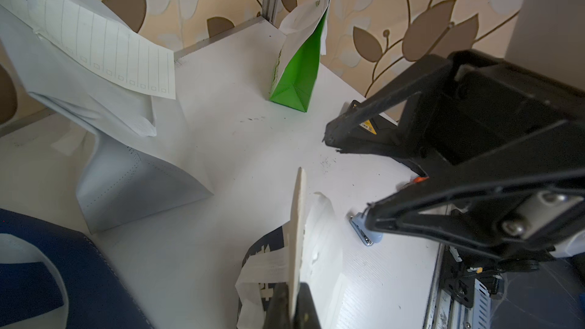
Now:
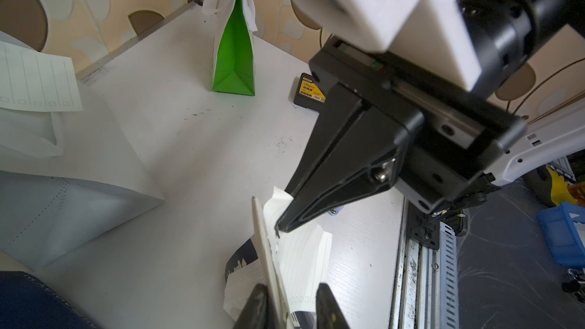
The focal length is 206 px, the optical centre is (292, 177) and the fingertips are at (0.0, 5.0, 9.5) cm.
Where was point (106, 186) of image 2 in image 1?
[175, 170]
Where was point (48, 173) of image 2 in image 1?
[141, 149]
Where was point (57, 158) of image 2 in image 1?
[151, 138]
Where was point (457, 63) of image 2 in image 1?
out of view
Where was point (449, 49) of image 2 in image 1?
out of view
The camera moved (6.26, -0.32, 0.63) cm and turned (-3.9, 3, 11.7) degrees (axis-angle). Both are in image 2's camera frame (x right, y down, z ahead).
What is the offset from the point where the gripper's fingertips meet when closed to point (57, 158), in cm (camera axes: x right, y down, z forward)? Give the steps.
In image 1: (151, 138)
Lens distortion: small
Corrected for the turn = (151, 138) rotated by (3.9, -3, -11.7) degrees = (126, 154)
Disparity in x = 126 - 57 = 69 px
Pixels from centre = 126 - 292 = -166 px
Depth = (focal length * move right - pixels from centre * move ahead) / disparity = (206 * 6.26 - (-166) * 0.63) / 69 = (1289.56 - (-104.58)) / 69 = 1394.14 / 69 = 20.2 cm
Right of the camera: about -23.2 cm
Down from the camera: about -1.8 cm
From the fingertips = (right, down, depth) - fingertips = (-23.2, -1.8, 20.2) - (0.0, 5.0, 9.5) = (-23.2, -6.8, 10.7) cm
Would closing now pinch that exact spot? no
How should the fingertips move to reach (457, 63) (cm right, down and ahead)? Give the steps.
In image 1: out of view, so can't triangulate
Estimated depth: about 8.4 cm
Right of the camera: about 6.7 cm
Down from the camera: about -4.3 cm
From the fingertips = (right, down, depth) - fingertips = (6.7, -4.3, 8.4) - (0.0, 5.0, 9.5) = (6.7, -9.3, -1.1) cm
Would closing now pinch that exact spot? no
